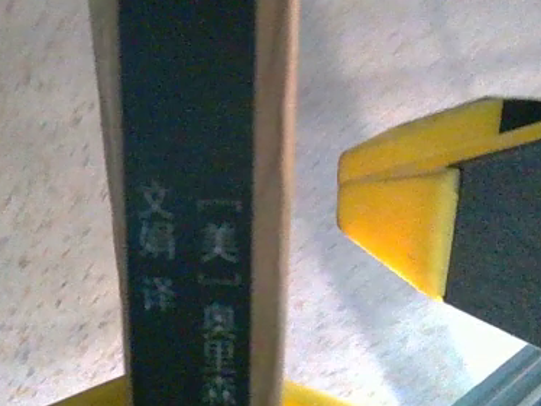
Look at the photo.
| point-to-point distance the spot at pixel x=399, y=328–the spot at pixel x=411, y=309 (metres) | 0.016 |
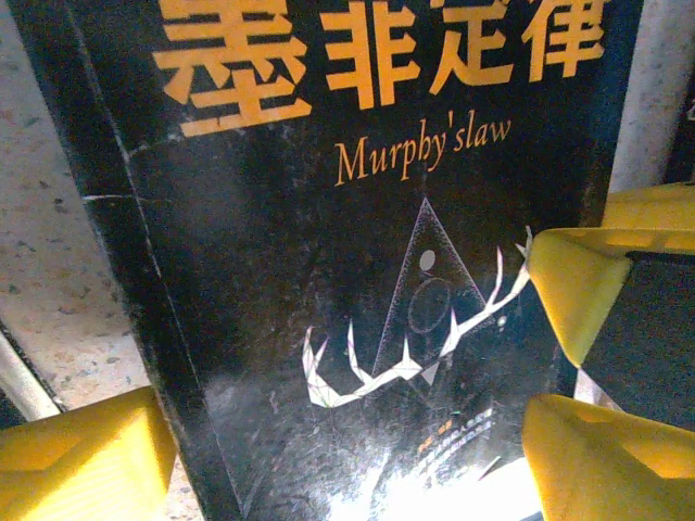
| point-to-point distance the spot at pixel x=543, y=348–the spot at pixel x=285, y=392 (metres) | 0.104 |
